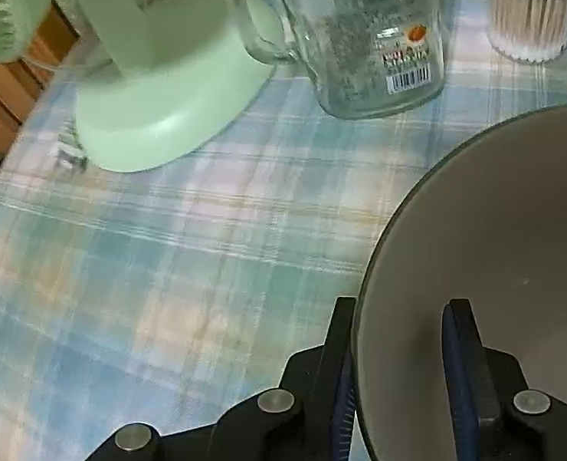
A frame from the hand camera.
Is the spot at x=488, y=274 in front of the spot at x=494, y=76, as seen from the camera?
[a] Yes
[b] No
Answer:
a
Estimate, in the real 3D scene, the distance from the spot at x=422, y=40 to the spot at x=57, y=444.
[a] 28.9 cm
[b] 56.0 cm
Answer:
a
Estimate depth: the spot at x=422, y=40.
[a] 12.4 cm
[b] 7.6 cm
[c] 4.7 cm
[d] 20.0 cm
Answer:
d
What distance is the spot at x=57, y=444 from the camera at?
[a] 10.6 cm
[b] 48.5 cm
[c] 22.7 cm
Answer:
c
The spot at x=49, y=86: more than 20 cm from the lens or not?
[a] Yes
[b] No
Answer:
a
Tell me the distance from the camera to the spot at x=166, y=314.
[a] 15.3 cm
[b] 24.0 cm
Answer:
b
